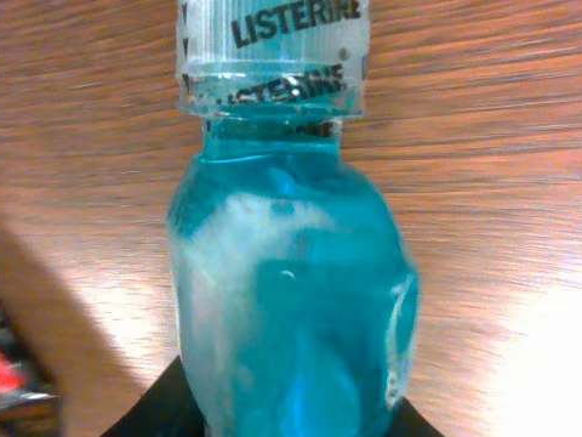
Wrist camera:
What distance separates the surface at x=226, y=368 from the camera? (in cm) approx. 6.3cm
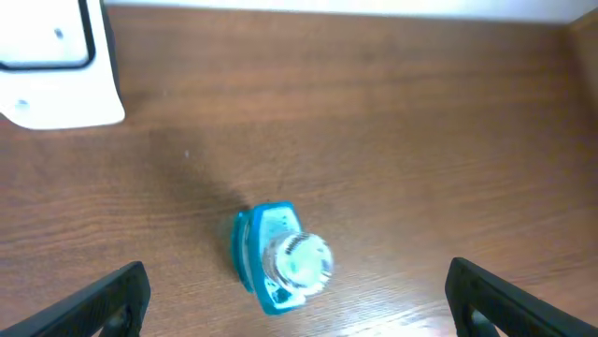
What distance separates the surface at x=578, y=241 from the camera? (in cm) approx. 47.0cm
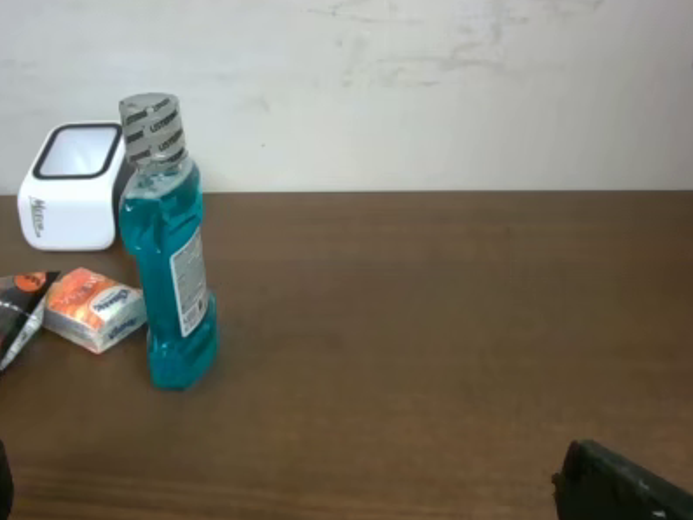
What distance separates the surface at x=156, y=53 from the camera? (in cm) approx. 56.0cm
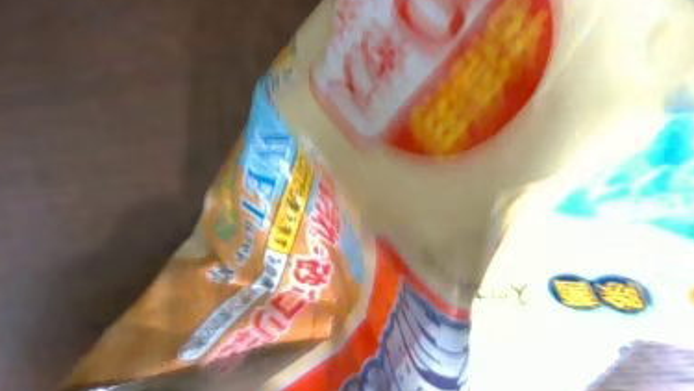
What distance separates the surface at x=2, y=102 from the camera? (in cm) approx. 14.9cm
